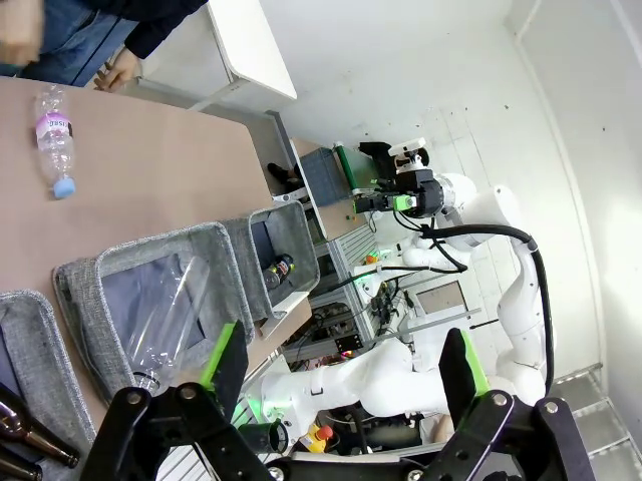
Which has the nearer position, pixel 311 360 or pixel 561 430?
pixel 561 430

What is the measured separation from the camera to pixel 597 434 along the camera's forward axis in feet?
7.998

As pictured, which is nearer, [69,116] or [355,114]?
[69,116]

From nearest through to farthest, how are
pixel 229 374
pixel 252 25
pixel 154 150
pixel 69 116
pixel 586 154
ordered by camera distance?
pixel 229 374 < pixel 69 116 < pixel 154 150 < pixel 252 25 < pixel 586 154

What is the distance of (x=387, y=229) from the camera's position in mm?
3133

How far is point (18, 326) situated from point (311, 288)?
0.671m

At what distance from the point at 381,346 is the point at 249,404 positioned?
37.4 centimetres

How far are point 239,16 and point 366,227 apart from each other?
1.738 meters

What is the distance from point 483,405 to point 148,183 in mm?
650

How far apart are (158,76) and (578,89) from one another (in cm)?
293.8

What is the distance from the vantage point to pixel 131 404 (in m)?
0.092

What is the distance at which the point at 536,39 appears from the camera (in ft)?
7.407

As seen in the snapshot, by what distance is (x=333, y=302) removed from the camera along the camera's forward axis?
204.5 cm

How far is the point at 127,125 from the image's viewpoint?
23.19 inches

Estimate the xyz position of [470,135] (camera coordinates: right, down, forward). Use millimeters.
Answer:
(1356, -996, 3000)

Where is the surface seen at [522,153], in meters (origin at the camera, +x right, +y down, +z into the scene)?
(1.801, -0.824, 2.846)

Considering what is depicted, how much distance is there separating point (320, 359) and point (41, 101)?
6.703ft

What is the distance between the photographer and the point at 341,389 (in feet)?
2.794

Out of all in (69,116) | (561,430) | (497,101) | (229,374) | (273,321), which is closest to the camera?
(561,430)

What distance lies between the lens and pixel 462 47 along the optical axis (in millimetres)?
2811

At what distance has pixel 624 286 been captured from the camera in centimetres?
222.3

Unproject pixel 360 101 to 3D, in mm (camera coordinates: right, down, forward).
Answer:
(379, -1377, 3278)

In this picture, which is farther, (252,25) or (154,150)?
(252,25)
